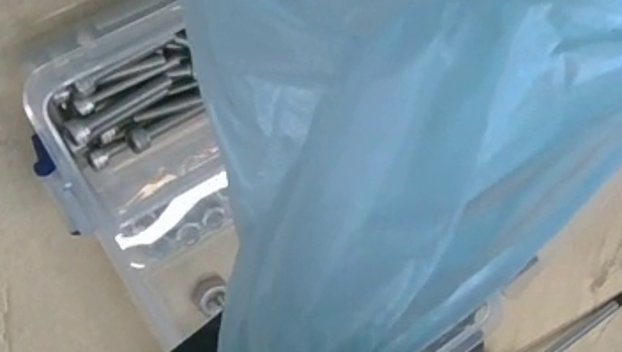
Can the camera see the box right now? Yes or no? Answer: Yes.
hey which is further back, the surface at x=13, y=176 or the surface at x=48, y=137
Use a full sentence. Answer: In this photo, of the surface at x=13, y=176 and the surface at x=48, y=137, the more distant one is the surface at x=13, y=176.
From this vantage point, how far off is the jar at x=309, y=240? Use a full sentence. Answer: This image doesn't seem to have a jar in it.
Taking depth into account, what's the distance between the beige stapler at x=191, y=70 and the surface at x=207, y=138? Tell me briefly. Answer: I can't see the beige stapler here.
